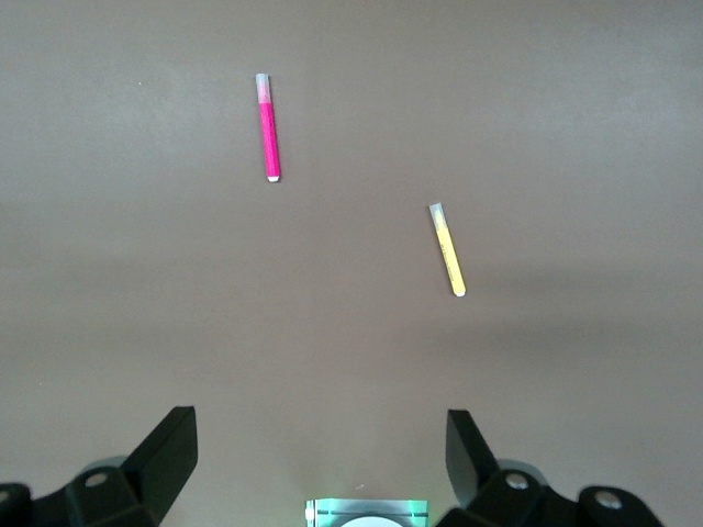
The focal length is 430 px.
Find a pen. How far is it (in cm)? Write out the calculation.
Pixel: (261, 79)
Opposite edges: (261, 73), (274, 181)
Apparent size = √((274 − 261)² + (181 − 73)²) = 109 px
Physical size ≈ 13.7 cm
Depth = focal length × physical size ÷ apparent size = 430 × 13.7 ÷ 109 = 54.0 cm
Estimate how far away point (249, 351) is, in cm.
62.2
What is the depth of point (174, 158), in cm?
56.6
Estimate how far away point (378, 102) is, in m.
0.545
